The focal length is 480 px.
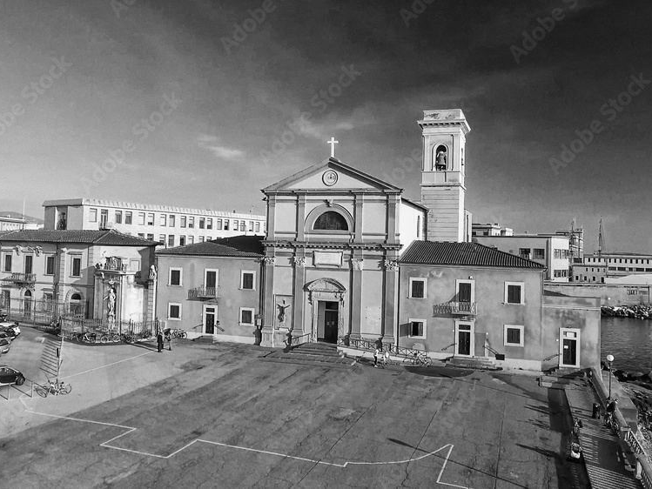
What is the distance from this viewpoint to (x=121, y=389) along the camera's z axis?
27298 mm

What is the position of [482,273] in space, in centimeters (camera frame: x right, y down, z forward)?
(1118, 208, 3340)

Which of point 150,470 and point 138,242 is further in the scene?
point 138,242

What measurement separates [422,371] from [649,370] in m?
30.4

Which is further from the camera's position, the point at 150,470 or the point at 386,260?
the point at 386,260

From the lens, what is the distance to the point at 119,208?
63.7 metres

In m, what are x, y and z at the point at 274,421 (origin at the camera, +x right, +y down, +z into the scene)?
(-2.39, 8.39, 22.94)

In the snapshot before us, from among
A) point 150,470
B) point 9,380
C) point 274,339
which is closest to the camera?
point 150,470

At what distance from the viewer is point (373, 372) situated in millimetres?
31242

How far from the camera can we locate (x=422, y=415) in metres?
23.7

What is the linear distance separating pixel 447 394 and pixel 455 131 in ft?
79.7

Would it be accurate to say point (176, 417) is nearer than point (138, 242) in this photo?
Yes

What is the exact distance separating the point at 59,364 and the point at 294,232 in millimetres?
17813

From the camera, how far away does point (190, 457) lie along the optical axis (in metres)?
19.2

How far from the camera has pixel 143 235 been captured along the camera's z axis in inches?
2617

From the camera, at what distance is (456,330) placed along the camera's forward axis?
33748 mm

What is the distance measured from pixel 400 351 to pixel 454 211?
49.1 feet

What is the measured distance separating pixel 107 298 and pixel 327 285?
18479mm

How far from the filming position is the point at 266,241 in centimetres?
3857

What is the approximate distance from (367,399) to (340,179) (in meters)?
17.5

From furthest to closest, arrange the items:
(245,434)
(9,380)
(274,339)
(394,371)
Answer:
(274,339) > (394,371) > (9,380) > (245,434)

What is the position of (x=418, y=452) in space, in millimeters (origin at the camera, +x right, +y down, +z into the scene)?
(3820, 8588, 19507)

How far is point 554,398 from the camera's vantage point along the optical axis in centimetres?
2678
